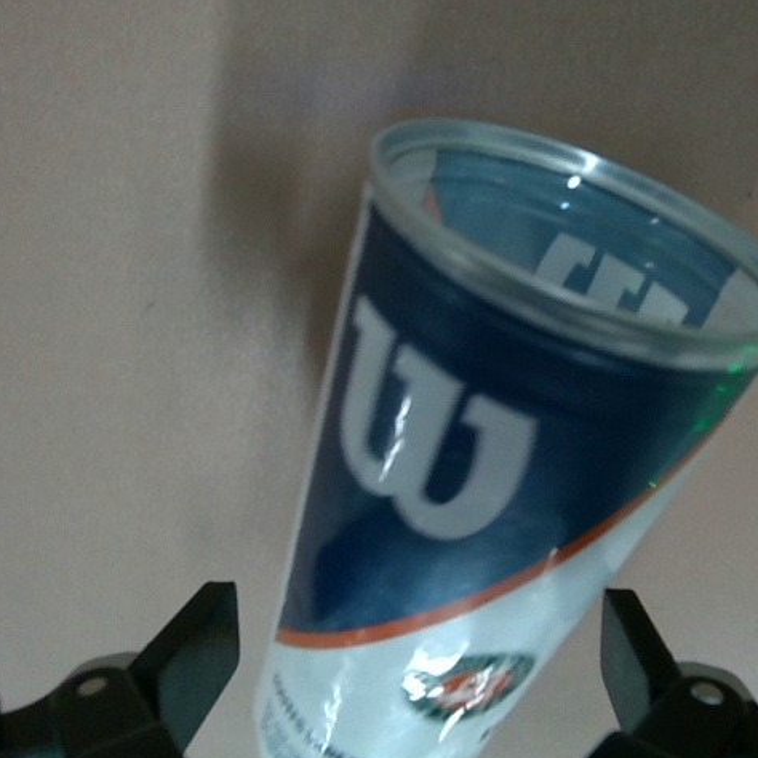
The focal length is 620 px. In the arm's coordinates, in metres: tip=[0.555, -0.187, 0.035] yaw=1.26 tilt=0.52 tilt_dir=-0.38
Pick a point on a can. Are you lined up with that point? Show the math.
Can: pixel (552, 330)
Going straight down, the gripper lands at: (420, 623)
Gap right in the picture ≈ 0.026 m
Gap up in the picture ≈ 0.103 m
Picture right, in the arm's axes = (cos(yaw), sin(yaw)) = (cos(1.26), sin(1.26)) = (0.306, 0.952)
Picture up, in the arm's axes = (-sin(yaw), cos(yaw)) = (-0.952, 0.306)
Move = gap right * picture right + gap up * picture up = 0.026 * (0.306, 0.952) + 0.103 * (-0.952, 0.306) = (-0.090, 0.056) m
Goal = tip + move = (0.555, -0.187) + (-0.090, 0.056) = (0.465, -0.131) m
Length of the move = sqrt((-0.090)^2 + 0.056^2) = 0.106 m
Lined up (within 0.02 m)? 0.106 >= 0.02, so no
